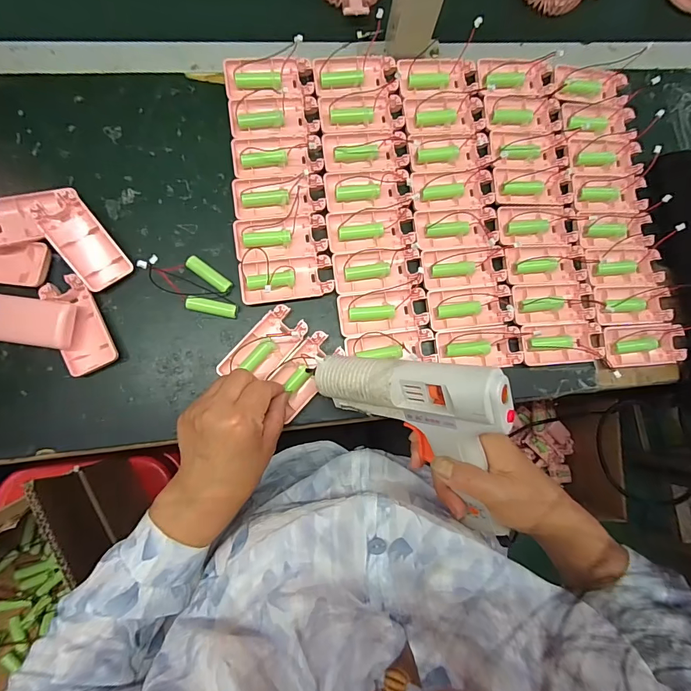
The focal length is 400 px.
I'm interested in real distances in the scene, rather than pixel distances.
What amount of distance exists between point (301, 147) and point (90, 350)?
30.0 cm

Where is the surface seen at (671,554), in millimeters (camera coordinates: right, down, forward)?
(906, 578, 1075)

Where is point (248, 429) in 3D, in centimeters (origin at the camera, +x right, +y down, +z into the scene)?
(-7.7, 6.8, 32.5)

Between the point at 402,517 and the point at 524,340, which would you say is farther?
the point at 524,340

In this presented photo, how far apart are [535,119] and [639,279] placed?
0.745 feet

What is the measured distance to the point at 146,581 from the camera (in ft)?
1.018

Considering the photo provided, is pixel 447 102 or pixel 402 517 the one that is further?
pixel 447 102

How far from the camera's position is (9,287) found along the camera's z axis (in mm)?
399

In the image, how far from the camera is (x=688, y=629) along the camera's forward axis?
29.7 cm

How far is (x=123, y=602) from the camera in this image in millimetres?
307

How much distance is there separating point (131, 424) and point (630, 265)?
565mm

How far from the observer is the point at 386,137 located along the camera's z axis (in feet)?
1.430

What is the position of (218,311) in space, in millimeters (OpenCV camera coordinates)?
(-128, -35, 406)

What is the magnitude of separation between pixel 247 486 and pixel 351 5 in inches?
21.02

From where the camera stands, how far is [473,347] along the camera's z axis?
0.422 metres

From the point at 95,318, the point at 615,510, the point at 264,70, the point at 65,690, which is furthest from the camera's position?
the point at 615,510

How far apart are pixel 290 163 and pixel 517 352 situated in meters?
0.322

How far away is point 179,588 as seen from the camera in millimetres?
326

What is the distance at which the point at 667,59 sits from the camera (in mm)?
492

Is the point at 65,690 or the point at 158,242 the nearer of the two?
the point at 65,690

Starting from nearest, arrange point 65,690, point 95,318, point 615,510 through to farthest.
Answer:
point 65,690 → point 95,318 → point 615,510

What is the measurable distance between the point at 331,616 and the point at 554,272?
404 millimetres

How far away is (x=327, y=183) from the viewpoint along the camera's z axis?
0.424 meters
